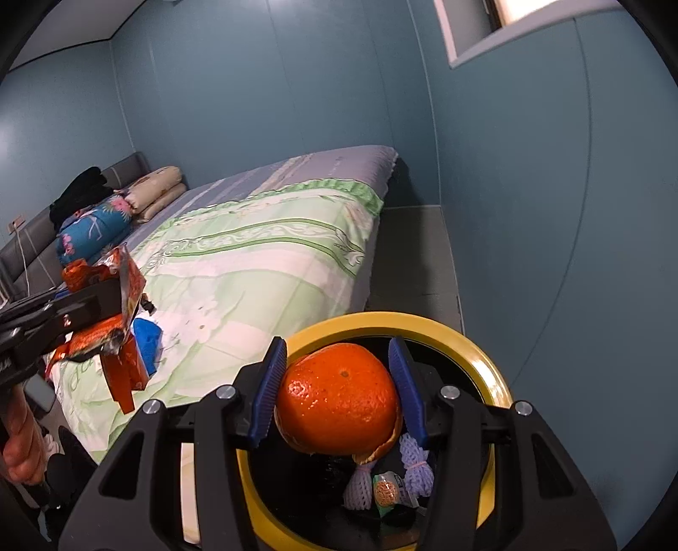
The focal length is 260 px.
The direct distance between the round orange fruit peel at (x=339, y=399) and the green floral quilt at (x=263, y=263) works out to 42 cm.
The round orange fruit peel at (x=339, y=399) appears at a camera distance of 9 cm.
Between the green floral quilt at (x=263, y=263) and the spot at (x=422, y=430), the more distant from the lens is the green floral quilt at (x=263, y=263).
